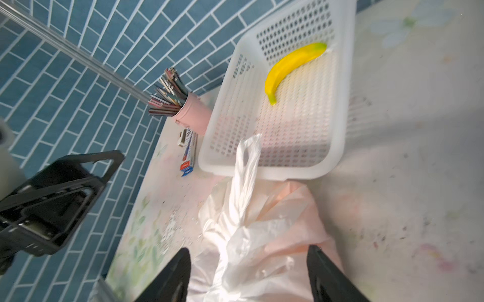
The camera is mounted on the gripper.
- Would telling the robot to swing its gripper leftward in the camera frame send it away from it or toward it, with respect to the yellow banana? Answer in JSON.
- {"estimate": "away from it"}
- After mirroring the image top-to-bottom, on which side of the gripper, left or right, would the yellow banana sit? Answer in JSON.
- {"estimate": "right"}
